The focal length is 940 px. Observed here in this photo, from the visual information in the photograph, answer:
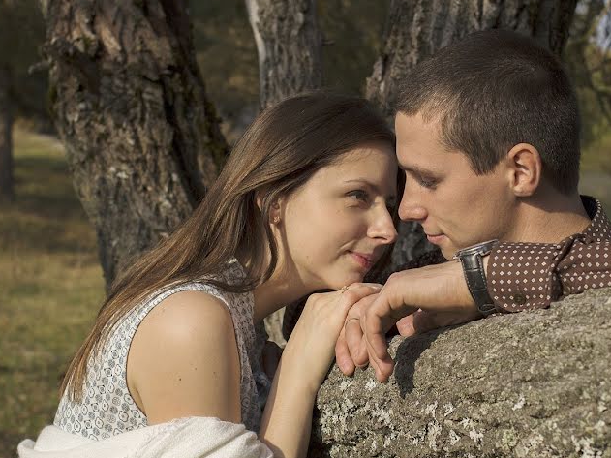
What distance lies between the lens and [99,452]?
209 centimetres

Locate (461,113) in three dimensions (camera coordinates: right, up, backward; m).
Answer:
(0.36, 0.27, -2.17)

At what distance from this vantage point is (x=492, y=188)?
2.18 metres

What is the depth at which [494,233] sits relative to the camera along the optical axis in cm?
221

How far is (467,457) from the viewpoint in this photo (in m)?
1.77

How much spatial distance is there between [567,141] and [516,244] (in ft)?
1.60

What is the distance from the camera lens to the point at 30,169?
29960 millimetres

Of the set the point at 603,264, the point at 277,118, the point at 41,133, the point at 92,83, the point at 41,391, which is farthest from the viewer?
the point at 41,133

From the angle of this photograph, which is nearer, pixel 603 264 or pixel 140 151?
pixel 603 264

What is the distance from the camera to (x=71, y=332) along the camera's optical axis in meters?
9.92

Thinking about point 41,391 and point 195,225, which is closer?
point 195,225

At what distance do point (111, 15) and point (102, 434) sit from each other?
1.54 meters

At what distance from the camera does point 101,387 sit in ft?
7.32

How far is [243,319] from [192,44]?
1462 millimetres

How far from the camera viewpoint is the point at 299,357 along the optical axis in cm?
217

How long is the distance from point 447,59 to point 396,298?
26.4 inches

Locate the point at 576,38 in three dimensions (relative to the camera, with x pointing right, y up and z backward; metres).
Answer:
(1.98, 1.39, -6.83)

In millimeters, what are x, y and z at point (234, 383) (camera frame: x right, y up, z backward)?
(-159, -349, -2119)

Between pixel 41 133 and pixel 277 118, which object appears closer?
pixel 277 118

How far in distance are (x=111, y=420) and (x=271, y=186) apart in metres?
0.71

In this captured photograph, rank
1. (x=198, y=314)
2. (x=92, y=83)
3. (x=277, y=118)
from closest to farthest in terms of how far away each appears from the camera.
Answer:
(x=198, y=314), (x=277, y=118), (x=92, y=83)

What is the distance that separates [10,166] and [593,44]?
1714 centimetres

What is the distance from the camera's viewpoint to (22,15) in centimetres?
1440
